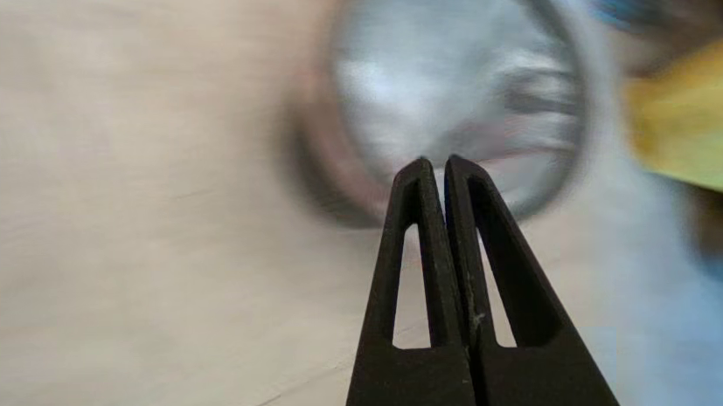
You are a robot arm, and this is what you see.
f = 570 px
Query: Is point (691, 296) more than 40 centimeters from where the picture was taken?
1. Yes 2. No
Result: 1
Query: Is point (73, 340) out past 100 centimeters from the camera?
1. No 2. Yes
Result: 1
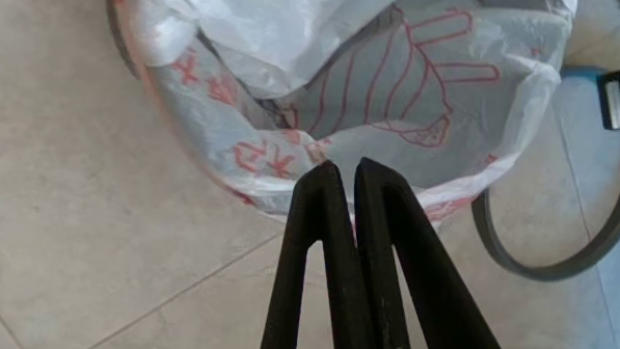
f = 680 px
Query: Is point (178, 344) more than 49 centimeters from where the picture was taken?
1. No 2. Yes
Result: 2
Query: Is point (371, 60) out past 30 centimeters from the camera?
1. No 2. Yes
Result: 2
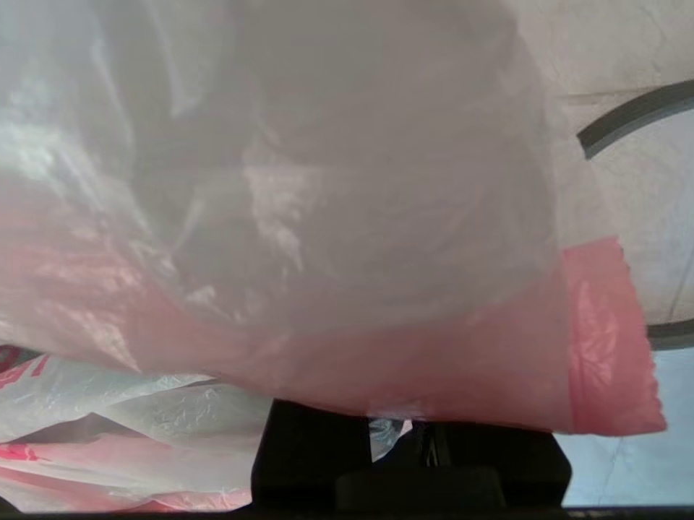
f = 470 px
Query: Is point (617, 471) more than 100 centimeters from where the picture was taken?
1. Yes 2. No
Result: 2
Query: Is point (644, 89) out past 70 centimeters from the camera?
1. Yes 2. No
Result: 2
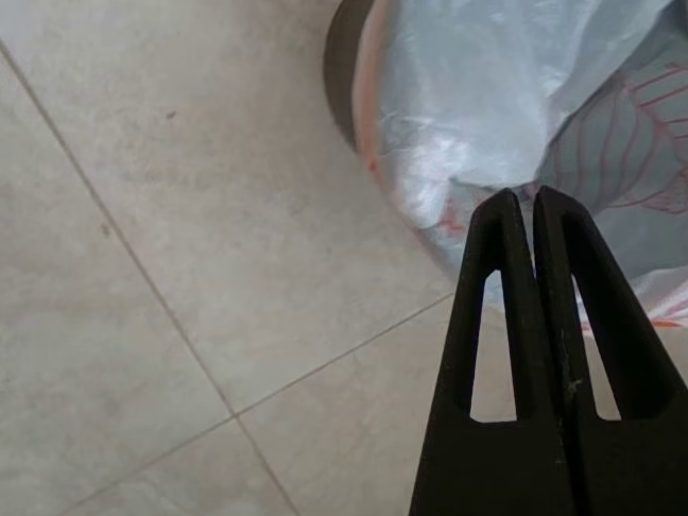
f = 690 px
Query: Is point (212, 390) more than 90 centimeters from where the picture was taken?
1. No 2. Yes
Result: 1
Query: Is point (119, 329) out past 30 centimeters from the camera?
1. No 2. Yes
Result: 2
